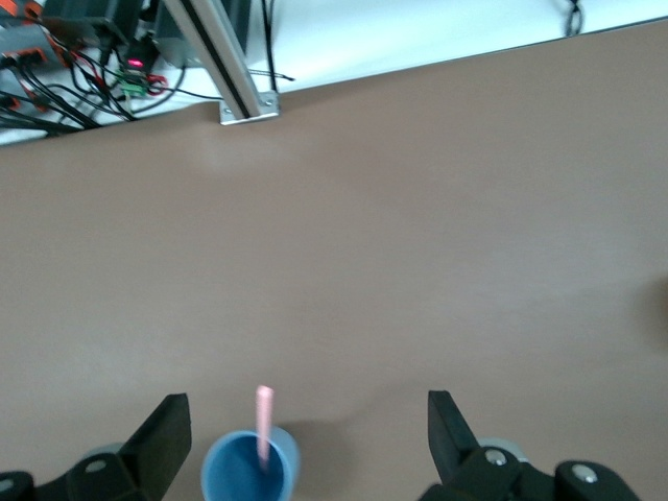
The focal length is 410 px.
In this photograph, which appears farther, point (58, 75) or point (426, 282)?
point (58, 75)

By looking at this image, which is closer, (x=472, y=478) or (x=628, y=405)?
(x=472, y=478)

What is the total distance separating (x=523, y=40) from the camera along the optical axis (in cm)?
54.7

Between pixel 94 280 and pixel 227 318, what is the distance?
189mm

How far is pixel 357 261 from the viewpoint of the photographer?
0.49 metres

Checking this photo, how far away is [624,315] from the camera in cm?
44.8

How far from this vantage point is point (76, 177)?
563 millimetres

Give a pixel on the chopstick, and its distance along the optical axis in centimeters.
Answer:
[263, 421], 34.1 centimeters

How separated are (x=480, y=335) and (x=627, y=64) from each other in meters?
0.41

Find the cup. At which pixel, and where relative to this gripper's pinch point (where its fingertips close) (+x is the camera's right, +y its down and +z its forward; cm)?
(252, 468), offset (-7.3, 15.5, 23.4)

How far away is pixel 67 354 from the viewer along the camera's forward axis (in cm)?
49.9

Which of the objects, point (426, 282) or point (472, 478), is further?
point (426, 282)

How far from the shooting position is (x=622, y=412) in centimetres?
42.5

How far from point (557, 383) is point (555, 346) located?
4.0 cm

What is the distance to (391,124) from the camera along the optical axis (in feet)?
1.75

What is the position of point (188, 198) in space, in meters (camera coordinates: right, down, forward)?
(-0.197, -0.071, 0.537)

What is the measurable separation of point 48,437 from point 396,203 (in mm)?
504

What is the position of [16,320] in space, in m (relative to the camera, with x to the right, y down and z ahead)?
(-0.414, 0.089, 0.517)

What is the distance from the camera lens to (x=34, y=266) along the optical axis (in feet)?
1.75
